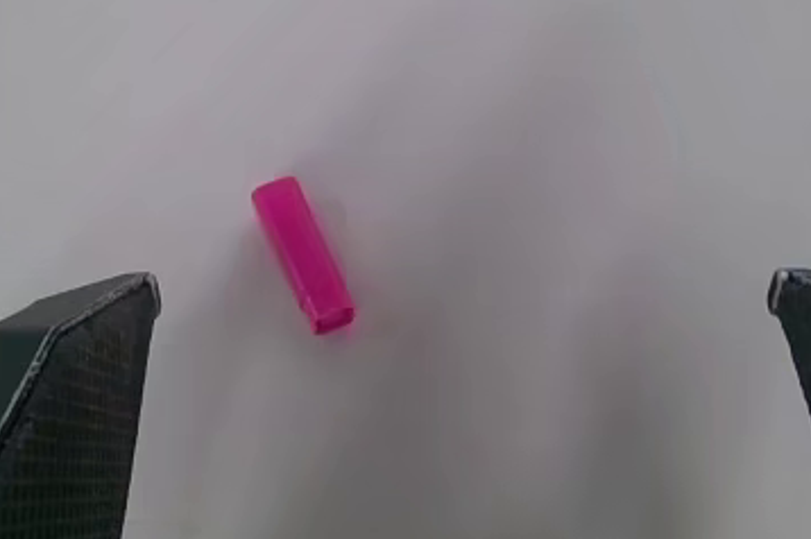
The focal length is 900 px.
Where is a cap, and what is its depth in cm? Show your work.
Position in the image: (304, 254)
Opposite edges: (269, 182), (339, 326)
Size in pixels = sqrt((339 - 269)^2 + (326 - 182)^2) = 160 px
Real size ≈ 3.0 cm
Distance from the camera = focal length * real size / size in pixels = 900 * 3.0 / 160 = 16.9 cm
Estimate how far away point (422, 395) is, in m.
0.16
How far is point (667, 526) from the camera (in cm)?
14.5
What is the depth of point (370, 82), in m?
0.20
